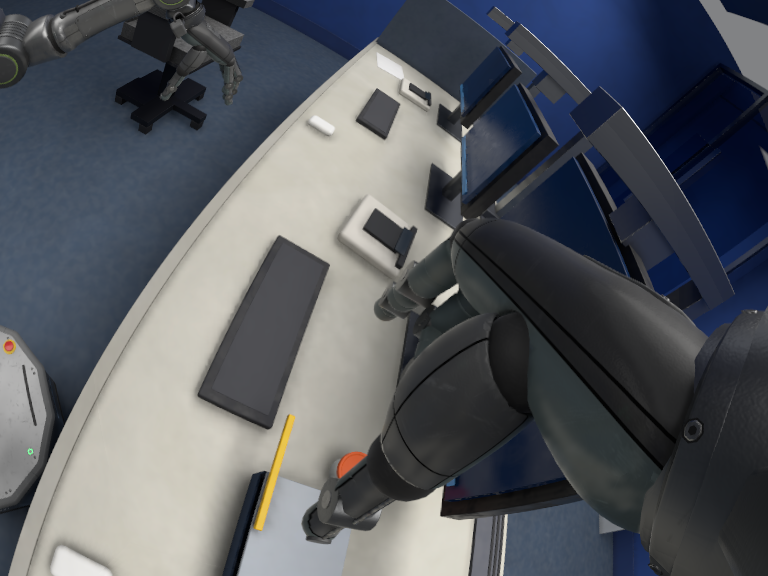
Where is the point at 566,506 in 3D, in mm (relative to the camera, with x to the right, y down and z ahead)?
(1241, 1486, 2048)

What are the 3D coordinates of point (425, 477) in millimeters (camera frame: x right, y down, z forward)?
(12, 55, 99)

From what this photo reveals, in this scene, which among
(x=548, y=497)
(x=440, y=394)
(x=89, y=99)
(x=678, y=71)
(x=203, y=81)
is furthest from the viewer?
(x=678, y=71)

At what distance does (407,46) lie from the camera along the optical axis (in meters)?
2.241

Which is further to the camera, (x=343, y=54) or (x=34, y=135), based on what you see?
(x=343, y=54)

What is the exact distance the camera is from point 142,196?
1.512 m

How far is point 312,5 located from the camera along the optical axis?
3.281 meters

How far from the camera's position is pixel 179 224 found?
5.152 ft

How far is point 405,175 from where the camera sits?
141.9 cm

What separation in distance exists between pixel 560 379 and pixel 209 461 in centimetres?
65.6

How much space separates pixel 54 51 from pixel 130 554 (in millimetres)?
820

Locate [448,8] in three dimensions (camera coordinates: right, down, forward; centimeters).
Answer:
(42.8, -185.4, 198.9)

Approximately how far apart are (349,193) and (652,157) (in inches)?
35.26

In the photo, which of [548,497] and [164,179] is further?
[164,179]

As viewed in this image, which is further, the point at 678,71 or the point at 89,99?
the point at 678,71

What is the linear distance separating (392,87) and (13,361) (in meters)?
2.117

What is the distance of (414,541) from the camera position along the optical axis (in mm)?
676

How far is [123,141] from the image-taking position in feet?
5.165

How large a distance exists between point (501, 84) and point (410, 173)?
28.15 inches

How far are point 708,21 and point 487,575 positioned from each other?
5284 mm

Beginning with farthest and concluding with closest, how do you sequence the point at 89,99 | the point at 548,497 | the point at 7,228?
the point at 89,99 > the point at 7,228 > the point at 548,497

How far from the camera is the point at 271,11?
333.9 centimetres

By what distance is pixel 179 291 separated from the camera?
0.682 meters
